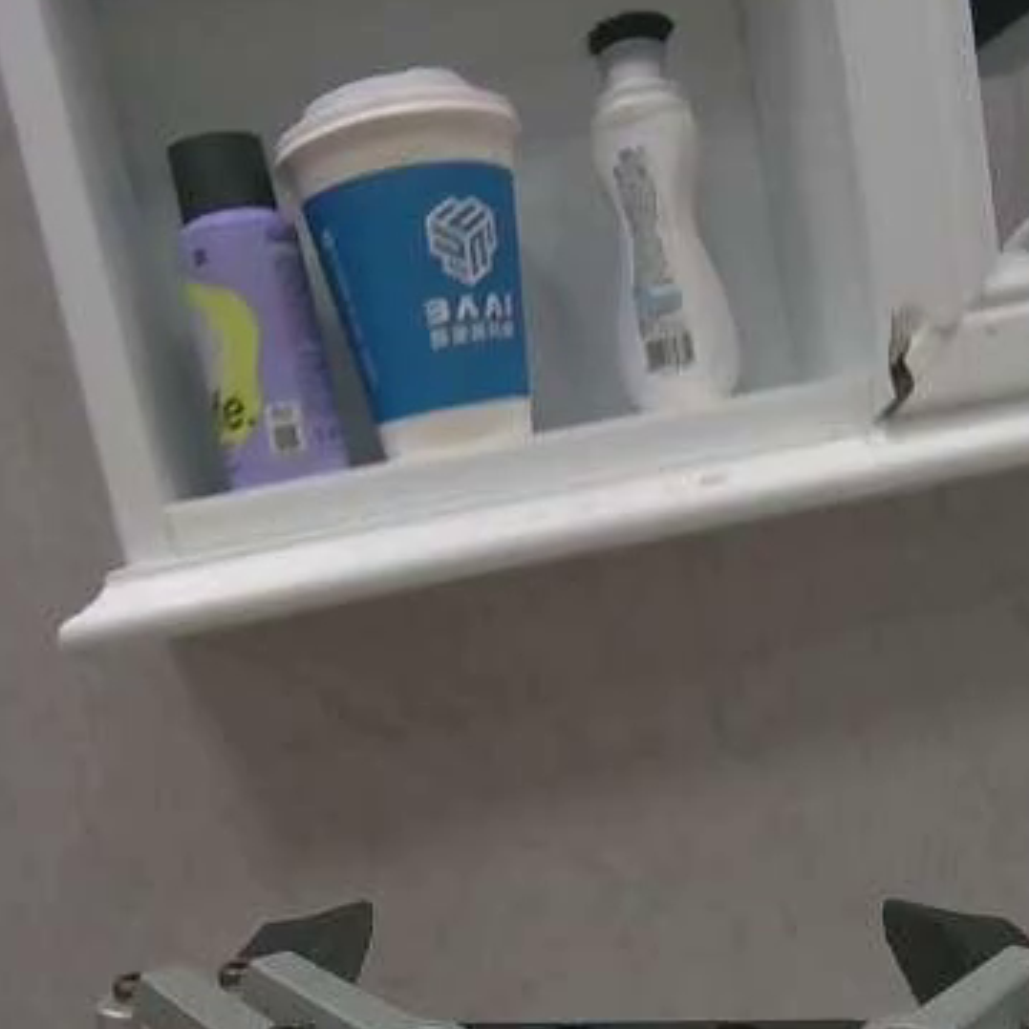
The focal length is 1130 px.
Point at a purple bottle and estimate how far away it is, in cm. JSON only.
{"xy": [239, 351], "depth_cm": 39.5}
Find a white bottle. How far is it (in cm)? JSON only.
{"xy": [654, 219], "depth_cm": 42.9}
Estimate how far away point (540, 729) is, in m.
0.53
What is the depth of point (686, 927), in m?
0.55
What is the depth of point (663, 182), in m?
0.43
